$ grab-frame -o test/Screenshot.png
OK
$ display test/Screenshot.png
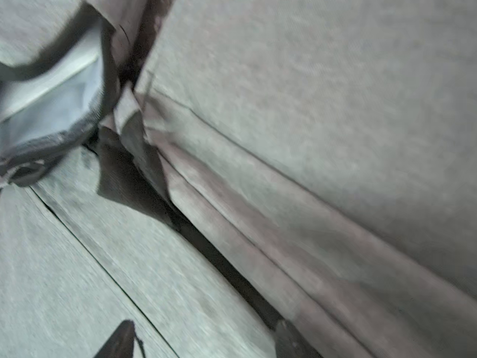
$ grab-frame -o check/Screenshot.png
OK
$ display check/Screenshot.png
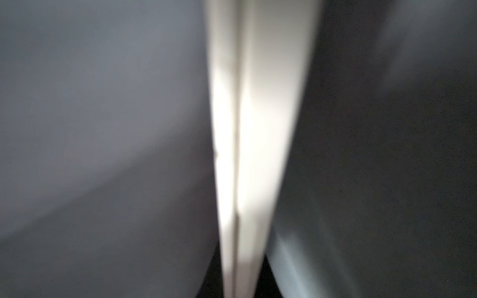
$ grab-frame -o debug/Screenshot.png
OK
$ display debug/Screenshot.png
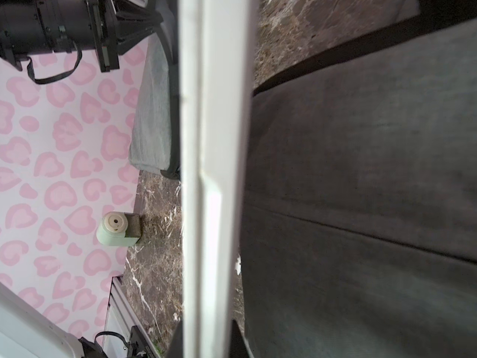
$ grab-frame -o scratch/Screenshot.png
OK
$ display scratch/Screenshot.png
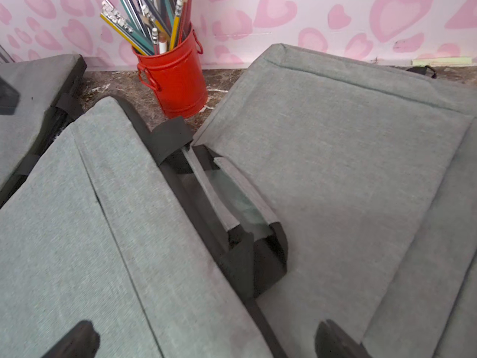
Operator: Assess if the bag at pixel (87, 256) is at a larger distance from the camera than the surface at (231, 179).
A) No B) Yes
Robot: A)
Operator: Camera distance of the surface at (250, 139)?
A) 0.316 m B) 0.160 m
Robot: A)
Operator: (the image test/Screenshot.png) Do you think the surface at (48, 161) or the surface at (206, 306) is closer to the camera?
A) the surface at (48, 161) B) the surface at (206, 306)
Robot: B)
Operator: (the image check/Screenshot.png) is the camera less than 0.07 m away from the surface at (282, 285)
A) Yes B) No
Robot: B)
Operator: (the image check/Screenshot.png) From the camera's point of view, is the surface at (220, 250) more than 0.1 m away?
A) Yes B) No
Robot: B)
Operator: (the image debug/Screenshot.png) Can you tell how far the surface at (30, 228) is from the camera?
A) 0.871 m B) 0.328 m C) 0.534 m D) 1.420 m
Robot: C)
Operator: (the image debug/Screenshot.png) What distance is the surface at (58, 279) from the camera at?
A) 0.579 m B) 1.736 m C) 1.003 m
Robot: A)
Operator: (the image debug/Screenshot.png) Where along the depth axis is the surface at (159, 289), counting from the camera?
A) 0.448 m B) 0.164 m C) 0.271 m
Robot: A)
